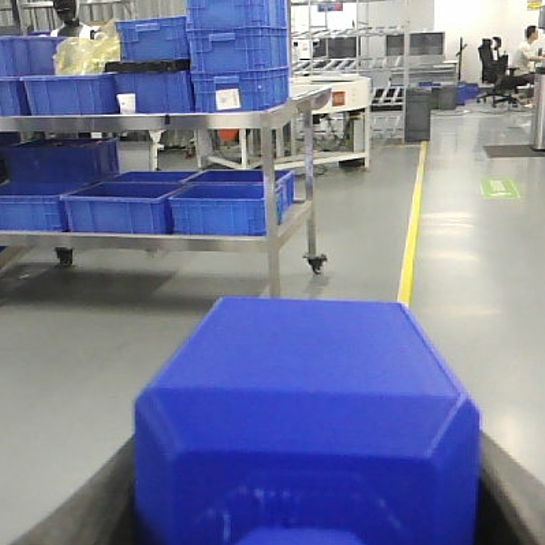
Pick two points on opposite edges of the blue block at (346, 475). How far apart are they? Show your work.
Actual span ≈ 4.4 cm
Endpoints: (137, 474), (477, 476)
Span in pixels = √((477 − 137)² + (476 − 474)²) = 340 px
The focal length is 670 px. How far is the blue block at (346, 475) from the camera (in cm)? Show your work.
Depth = focal length × actual span ÷ span in pixels = 670 × 4.4 ÷ 340 = 8.7 cm
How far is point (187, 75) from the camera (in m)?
2.683
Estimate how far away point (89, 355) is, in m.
2.622
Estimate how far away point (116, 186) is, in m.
3.057
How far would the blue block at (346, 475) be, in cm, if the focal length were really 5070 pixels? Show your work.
Depth = focal length × actual span ÷ span in pixels = 5070 × 4.4 ÷ 340 = 65.6 cm
